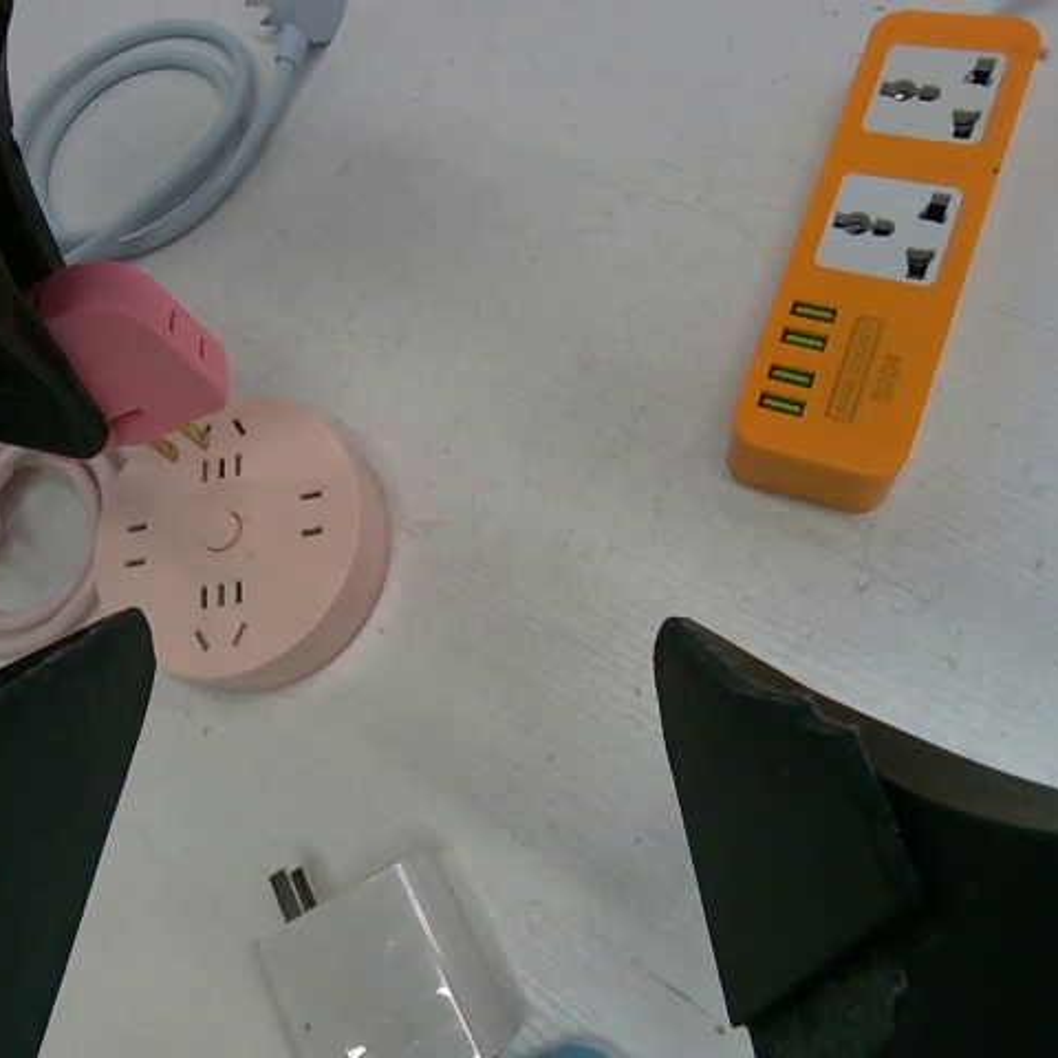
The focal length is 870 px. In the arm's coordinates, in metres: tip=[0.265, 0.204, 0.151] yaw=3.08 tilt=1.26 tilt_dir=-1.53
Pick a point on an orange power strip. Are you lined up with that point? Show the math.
Orange power strip: pixel (849, 347)
Spot straight below the gripper: (538, 740)
Error right in the picture ≈ 0.101 m
Error up in the picture ≈ 0.104 m
Picture right, in the arm's axes = (cos(yaw), sin(yaw)) = (cos(3.08), sin(3.08)) = (-0.998, 0.062)
Picture up, in the arm's axes = (-sin(yaw), cos(yaw)) = (-0.062, -0.998)
Move = error right * picture right + error up * picture up = 0.101 * (-0.998, 0.062) + 0.104 * (-0.062, -0.998) = (-0.107, -0.098) m
Target = tip + move = (0.265, 0.204) + (-0.107, -0.098) = (0.158, 0.106) m
Length of the move = sqrt((-0.107)^2 + (-0.098)^2) = 0.145 m
Lined up (within 0.02 m)? 0.145 >= 0.02, so no
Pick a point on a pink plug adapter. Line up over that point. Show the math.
Pink plug adapter: pixel (150, 364)
Spot straight below the gripper: (538, 740)
Error right in the picture ≈ -0.083 m
Error up in the picture ≈ 0.088 m
Picture right, in the arm's axes = (cos(yaw), sin(yaw)) = (cos(3.08), sin(3.08)) = (-0.998, 0.062)
Picture up, in the arm's axes = (-sin(yaw), cos(yaw)) = (-0.062, -0.998)
Move = error right * picture right + error up * picture up = -0.083 * (-0.998, 0.062) + 0.088 * (-0.062, -0.998) = (0.077, -0.093) m
Target = tip + move = (0.265, 0.204) + (0.077, -0.093) = (0.342, 0.111) m
Length of the move = sqrt(0.077^2 + (-0.093)^2) = 0.121 m
Lined up before the move (within 0.02 m)? 0.121 >= 0.02, so no
